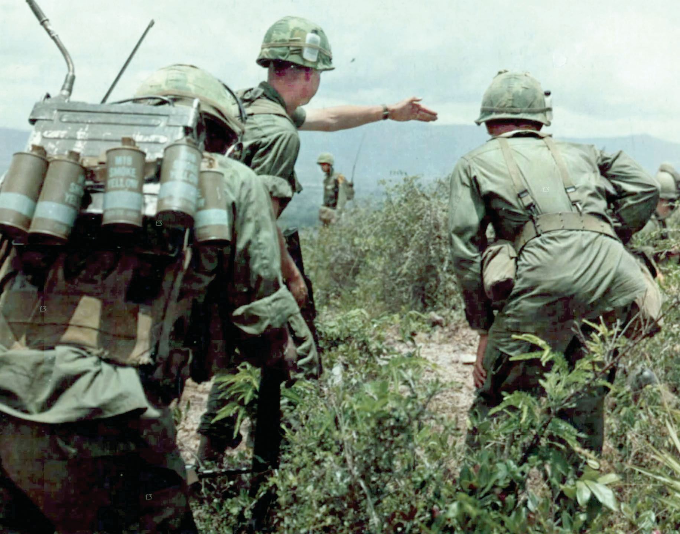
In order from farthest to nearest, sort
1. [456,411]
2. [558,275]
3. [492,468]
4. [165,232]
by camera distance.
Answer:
[456,411], [558,275], [492,468], [165,232]

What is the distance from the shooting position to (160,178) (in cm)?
202

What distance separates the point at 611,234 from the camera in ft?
11.5

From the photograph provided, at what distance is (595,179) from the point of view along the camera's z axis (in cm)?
359

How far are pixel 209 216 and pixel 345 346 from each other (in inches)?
65.6

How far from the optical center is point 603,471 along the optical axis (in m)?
3.84

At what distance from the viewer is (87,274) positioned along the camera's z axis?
211 cm

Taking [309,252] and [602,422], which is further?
[309,252]

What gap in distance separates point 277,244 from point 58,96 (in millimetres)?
837

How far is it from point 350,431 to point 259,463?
733 millimetres

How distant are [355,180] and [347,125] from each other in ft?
57.8

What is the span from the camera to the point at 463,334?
6789mm

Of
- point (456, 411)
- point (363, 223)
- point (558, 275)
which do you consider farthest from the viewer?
point (363, 223)

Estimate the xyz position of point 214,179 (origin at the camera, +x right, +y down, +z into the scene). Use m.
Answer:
(-0.35, -0.25, 2.13)

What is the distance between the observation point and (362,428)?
2.38m

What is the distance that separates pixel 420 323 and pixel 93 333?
232 cm

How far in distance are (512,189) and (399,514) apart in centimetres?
170

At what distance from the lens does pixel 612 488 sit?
11.2ft

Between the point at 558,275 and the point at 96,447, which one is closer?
the point at 96,447

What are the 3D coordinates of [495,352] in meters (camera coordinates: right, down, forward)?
(0.73, 0.40, 3.54)

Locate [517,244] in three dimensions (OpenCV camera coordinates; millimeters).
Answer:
(828, -107, 3539)

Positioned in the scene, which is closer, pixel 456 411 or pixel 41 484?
pixel 41 484

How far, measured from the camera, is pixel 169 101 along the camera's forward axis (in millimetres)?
2410
